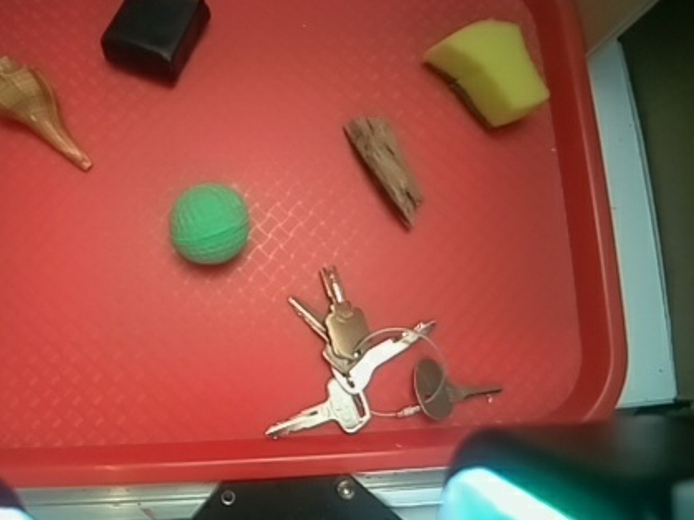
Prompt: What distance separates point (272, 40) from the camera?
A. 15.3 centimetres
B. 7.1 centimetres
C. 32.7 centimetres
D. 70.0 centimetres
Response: C

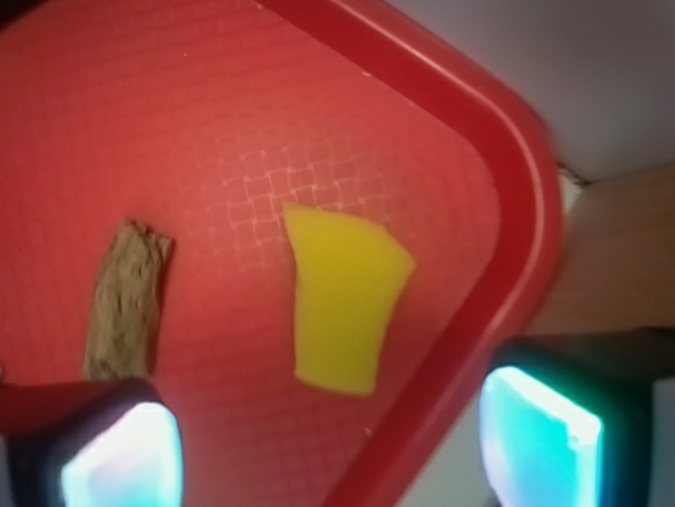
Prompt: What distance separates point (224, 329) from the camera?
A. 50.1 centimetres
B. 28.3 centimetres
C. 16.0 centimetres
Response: C

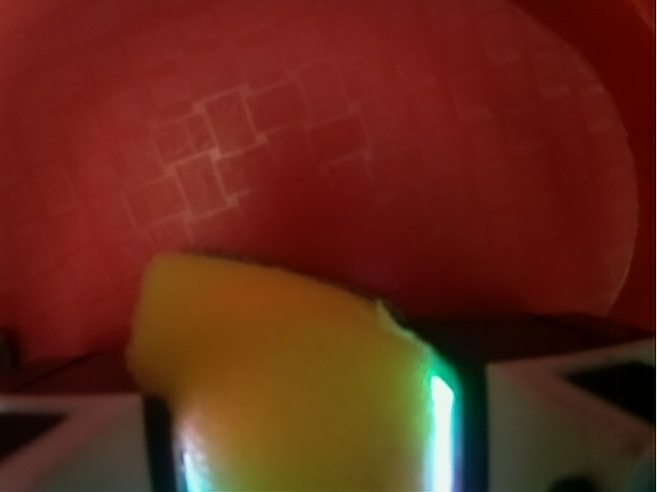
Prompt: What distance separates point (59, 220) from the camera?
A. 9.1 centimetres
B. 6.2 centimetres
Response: B

